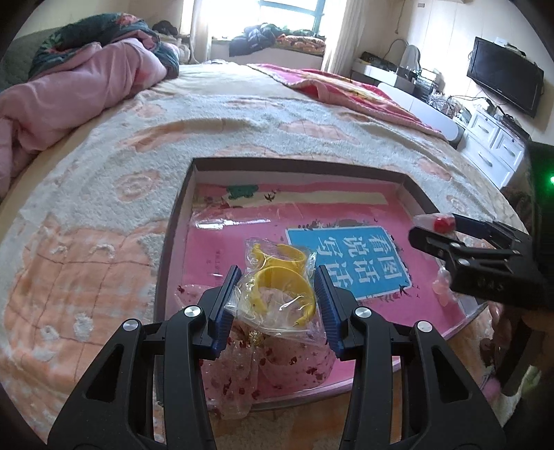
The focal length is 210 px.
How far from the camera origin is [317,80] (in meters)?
0.585

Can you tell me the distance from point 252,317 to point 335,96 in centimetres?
68.6

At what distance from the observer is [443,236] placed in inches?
5.00

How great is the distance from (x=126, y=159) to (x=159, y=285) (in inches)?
10.32

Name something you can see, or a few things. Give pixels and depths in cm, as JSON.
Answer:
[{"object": "box", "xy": [298, 166], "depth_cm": 24.9}]

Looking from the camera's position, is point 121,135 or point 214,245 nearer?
point 214,245

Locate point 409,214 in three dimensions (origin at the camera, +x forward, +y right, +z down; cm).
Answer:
(26.7, 19.3, -0.9)

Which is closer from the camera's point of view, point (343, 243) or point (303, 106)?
point (343, 243)

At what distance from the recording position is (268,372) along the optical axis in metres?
0.091

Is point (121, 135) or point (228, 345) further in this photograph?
point (121, 135)

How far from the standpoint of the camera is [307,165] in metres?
0.251

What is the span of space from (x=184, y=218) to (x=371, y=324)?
168mm

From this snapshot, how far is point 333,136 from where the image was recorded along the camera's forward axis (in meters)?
0.411

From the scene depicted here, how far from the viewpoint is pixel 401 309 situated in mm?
161

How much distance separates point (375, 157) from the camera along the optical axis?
39.1cm

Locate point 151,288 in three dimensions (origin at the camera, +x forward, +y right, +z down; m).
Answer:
(0.147, -0.102, 0.056)

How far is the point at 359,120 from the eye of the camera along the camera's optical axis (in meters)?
0.520

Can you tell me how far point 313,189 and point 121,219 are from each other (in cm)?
23.0
